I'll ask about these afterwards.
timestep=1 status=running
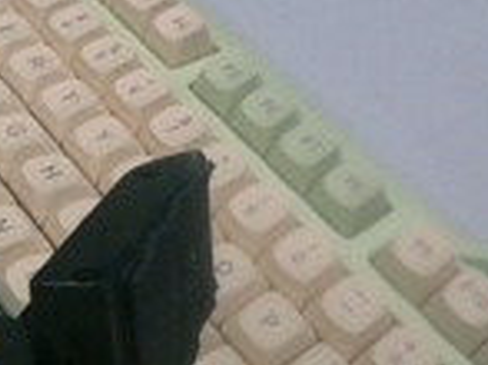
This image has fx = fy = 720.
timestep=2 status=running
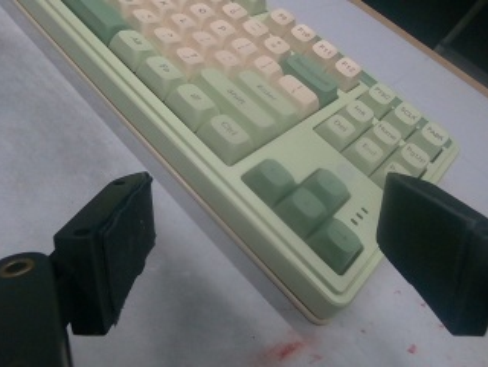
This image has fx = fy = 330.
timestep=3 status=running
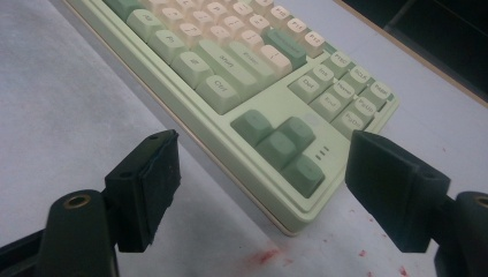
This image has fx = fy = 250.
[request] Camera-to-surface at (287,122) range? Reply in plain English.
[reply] The z-distance from the camera to the surface at (287,122) is 14.8 centimetres.
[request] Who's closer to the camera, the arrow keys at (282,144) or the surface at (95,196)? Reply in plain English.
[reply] Out of the arrow keys at (282,144) and the surface at (95,196), closest to the camera is the surface at (95,196).
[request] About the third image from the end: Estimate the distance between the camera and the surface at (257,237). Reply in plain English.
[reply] The estimated depth of the surface at (257,237) from the camera is 19.6 centimetres.
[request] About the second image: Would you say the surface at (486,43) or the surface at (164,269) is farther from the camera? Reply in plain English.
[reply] Seen from the camera, of the surface at (486,43) and the surface at (164,269) the further one is the surface at (486,43).
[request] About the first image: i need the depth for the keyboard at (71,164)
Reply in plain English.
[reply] The estimated depth of the keyboard at (71,164) from the camera is 21.0 centimetres.
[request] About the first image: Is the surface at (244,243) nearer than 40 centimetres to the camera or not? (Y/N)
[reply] Y
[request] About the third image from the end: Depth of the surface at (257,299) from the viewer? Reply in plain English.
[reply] The surface at (257,299) has a depth from the camera of 18.4 centimetres.
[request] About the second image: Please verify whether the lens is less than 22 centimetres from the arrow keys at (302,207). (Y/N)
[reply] Y
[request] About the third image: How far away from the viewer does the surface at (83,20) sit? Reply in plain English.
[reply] Looking through the camera, the surface at (83,20) is about 17.6 centimetres away.
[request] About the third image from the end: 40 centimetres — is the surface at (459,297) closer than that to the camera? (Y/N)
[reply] Y
